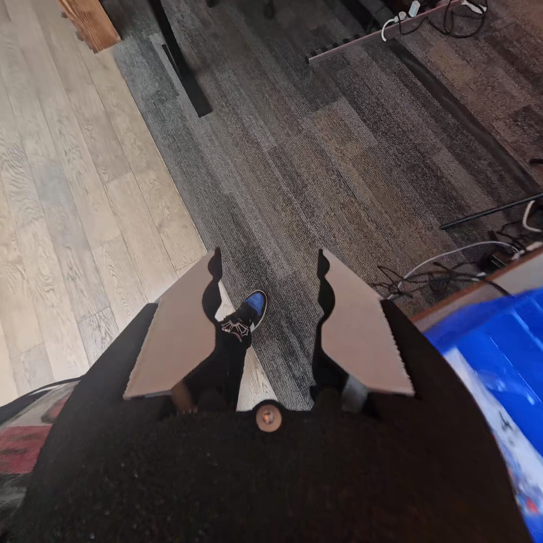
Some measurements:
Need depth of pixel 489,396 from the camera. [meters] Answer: 0.244 meters
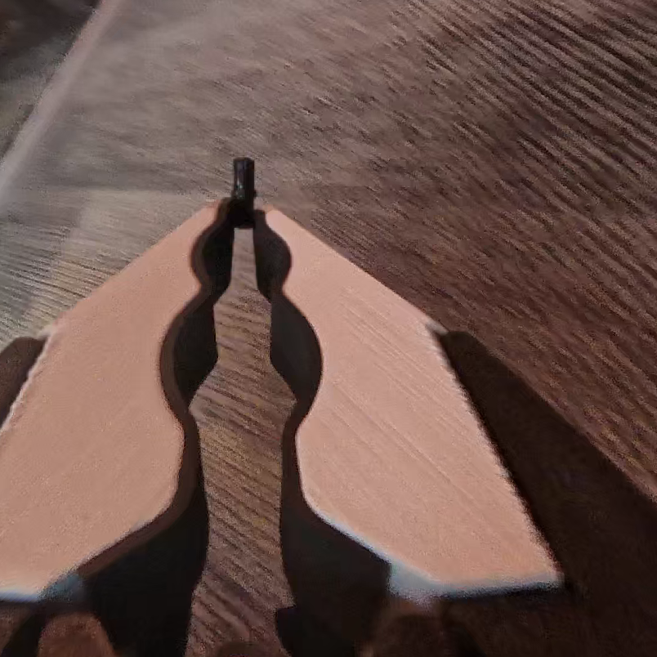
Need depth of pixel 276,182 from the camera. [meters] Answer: 0.524 meters
